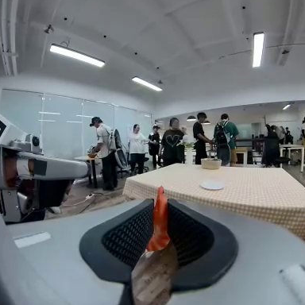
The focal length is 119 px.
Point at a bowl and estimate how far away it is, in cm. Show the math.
Location: (210, 164)
Endpoints: (201, 164), (221, 164)
Size in pixels = 221 - 201 = 20 px
Real size ≈ 19.9 cm
Depth = focal length × real size / size in pixels = 119 × 19.9 / 20 = 118.4 cm
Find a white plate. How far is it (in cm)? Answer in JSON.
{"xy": [210, 185], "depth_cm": 68.0}
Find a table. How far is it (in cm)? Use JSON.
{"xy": [265, 199], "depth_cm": 43.2}
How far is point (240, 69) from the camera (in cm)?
329.7
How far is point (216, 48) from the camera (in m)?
2.828
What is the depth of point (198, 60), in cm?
349.8
